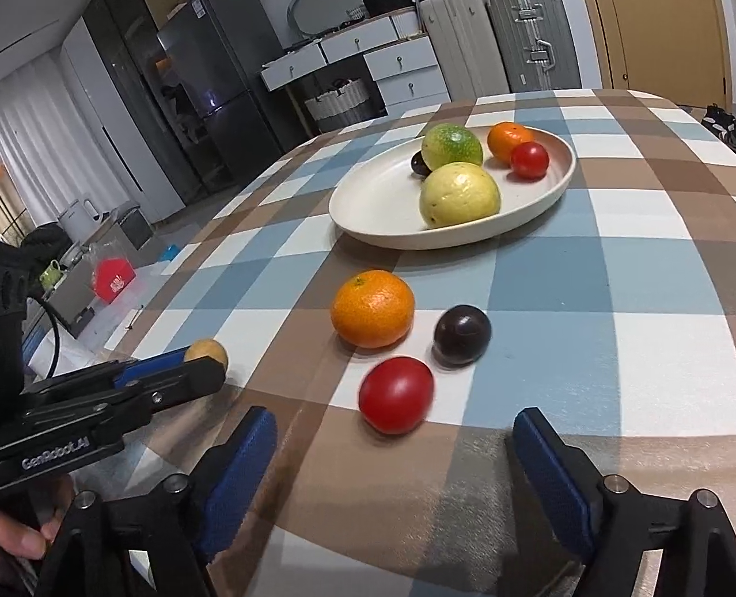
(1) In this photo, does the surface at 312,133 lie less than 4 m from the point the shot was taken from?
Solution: Yes
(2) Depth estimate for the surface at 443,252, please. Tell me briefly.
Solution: Somewhere near 0.229 m.
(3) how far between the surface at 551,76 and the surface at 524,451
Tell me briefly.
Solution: Around 1.996 m.
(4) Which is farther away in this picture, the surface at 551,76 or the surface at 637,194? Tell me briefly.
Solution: I'd go with the surface at 551,76.
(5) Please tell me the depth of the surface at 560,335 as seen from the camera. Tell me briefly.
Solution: 0.148 m or so.
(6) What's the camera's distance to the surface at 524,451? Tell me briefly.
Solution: It's 0.101 m away.
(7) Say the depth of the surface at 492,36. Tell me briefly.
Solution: 1.342 m, roughly.
